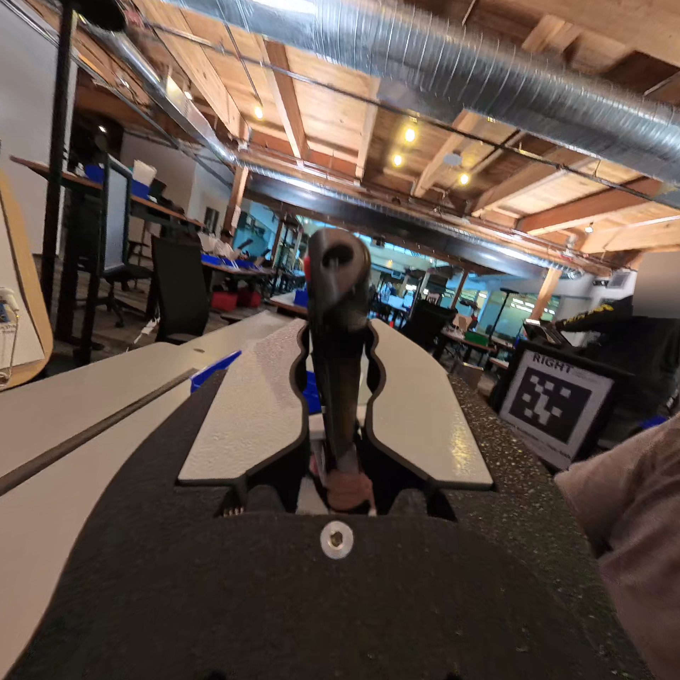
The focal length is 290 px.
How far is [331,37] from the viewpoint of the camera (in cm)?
196.5

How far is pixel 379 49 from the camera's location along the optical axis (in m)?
1.956

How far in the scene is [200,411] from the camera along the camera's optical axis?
0.257ft

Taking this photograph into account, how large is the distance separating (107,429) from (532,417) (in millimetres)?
967

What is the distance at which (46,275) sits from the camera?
1.521 metres

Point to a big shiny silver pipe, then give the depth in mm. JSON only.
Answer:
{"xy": [478, 84], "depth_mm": 2004}

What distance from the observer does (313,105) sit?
4368mm

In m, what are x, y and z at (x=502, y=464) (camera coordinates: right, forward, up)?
(0.038, 0.067, -0.029)

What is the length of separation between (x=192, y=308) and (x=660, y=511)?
1.669m

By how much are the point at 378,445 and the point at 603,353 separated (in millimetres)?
1590

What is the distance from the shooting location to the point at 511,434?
0.074m

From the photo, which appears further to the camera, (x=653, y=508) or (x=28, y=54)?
(x=28, y=54)

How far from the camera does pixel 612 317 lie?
1.164 meters

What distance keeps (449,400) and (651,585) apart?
1.317ft

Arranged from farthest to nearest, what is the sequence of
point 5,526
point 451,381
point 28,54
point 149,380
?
point 28,54 > point 149,380 > point 5,526 > point 451,381

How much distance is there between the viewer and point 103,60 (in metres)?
4.362

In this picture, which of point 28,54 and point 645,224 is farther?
point 645,224

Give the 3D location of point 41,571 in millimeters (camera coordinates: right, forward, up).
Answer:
(-263, 252, -204)

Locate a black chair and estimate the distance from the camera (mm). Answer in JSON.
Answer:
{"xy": [180, 290], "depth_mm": 1383}

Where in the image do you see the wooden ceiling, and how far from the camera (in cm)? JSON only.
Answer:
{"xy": [331, 106], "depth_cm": 427.0}
